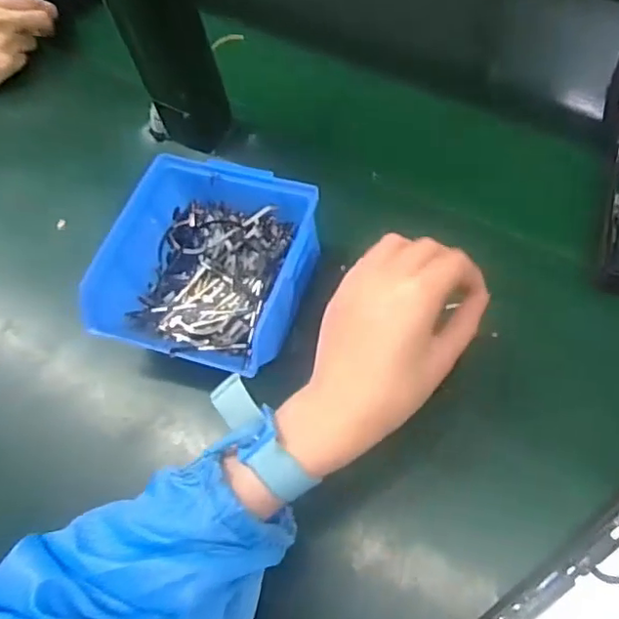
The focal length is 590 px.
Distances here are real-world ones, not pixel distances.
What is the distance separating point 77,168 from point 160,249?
0.162 metres

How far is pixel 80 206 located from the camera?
532 millimetres

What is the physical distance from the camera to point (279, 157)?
1.655ft

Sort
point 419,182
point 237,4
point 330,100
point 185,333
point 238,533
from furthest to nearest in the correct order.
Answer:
point 237,4 → point 330,100 → point 419,182 → point 185,333 → point 238,533

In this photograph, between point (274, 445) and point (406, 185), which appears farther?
point (406, 185)

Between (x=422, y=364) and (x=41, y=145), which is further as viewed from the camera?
(x=41, y=145)

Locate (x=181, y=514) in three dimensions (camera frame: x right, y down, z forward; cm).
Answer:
(-6.0, 9.9, 28.8)

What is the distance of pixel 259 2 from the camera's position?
2.513 feet

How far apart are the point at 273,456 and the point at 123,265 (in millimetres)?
197

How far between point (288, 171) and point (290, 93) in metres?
0.104

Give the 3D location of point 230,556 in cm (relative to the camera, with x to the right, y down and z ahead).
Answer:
(-3.7, 12.0, 28.5)

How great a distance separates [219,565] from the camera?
0.917ft

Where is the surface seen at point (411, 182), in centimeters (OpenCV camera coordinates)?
(8.4, -10.0, 47.1)

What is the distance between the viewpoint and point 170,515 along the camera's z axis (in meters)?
0.288

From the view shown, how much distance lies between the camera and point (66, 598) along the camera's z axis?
27.1cm

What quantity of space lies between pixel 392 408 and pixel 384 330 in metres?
0.040

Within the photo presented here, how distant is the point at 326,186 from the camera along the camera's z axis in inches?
18.90

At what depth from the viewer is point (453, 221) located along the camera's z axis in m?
0.442

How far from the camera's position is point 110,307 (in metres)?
0.412

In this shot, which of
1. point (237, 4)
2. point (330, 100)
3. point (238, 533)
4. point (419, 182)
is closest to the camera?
point (238, 533)

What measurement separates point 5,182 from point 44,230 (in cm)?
7.5

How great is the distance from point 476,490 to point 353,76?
15.14 inches

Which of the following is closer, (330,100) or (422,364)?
(422,364)
